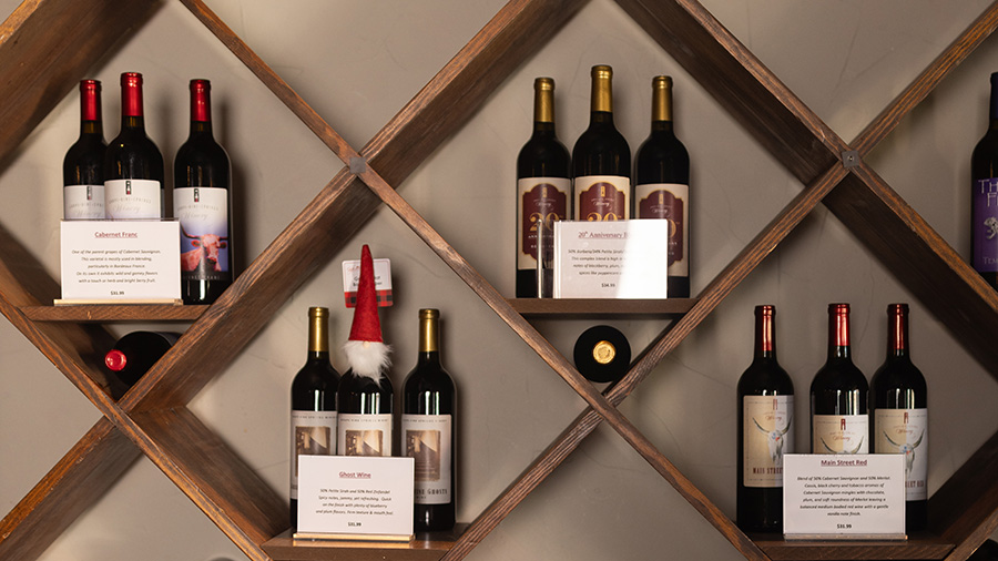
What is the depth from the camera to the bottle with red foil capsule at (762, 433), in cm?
125.2
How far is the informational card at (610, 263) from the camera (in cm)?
116.8
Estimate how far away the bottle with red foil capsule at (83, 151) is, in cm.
131.0
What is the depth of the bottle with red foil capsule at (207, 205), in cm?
125.0
